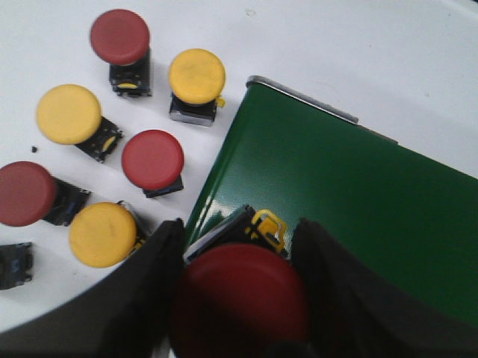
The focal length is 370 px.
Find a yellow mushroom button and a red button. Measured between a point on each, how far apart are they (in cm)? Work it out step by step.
Yellow mushroom button: pixel (103, 227), depth ≈ 21.9 cm
Red button: pixel (27, 186), depth ≈ 21.7 cm
Difference in the image plane ≈ 5.0 cm
Depth difference = 21.9 − 21.7 = 0.2 cm
Total distance = √(difference in the image plane² + depth difference²) = √(5.0² + 0.2²) = 5.0 cm
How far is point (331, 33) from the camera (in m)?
0.34
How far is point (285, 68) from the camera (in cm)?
33.1
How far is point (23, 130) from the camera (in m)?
0.29
